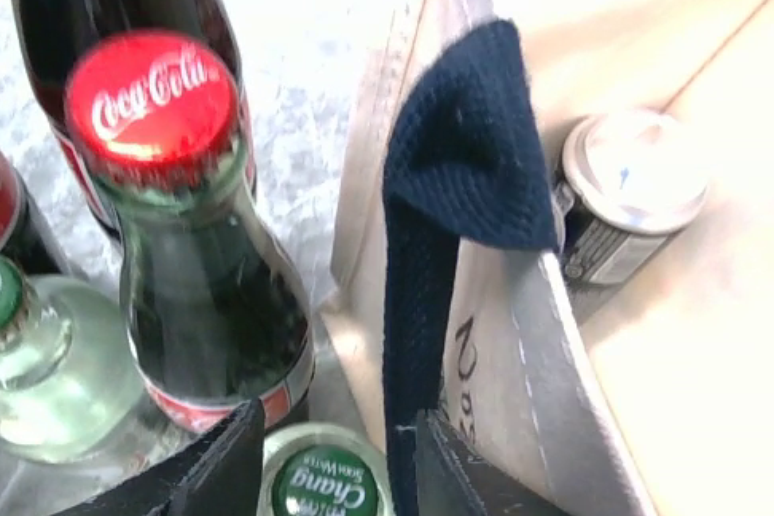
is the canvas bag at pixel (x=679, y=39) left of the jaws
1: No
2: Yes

1: No

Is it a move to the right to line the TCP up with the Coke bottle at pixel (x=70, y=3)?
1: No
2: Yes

1: No

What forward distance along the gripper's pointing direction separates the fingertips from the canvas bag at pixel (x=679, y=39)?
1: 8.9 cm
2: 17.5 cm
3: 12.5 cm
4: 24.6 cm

3: 12.5 cm

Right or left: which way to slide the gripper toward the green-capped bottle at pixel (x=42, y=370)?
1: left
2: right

1: left

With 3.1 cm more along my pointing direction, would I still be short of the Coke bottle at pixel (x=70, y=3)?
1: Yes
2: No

1: Yes

